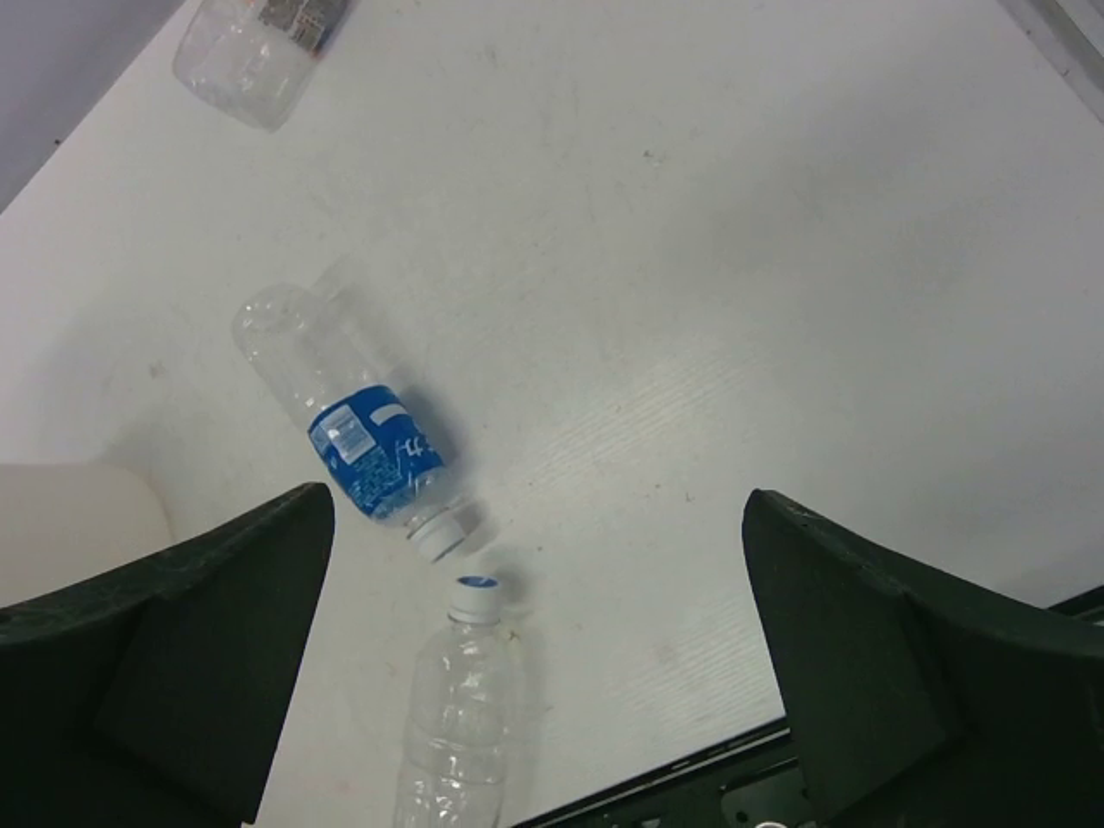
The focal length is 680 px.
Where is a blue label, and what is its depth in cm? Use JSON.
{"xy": [373, 449], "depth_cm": 41.5}
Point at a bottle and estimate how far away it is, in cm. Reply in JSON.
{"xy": [461, 697], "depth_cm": 43.3}
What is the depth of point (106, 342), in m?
0.597
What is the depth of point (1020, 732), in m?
0.061
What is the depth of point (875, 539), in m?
0.358
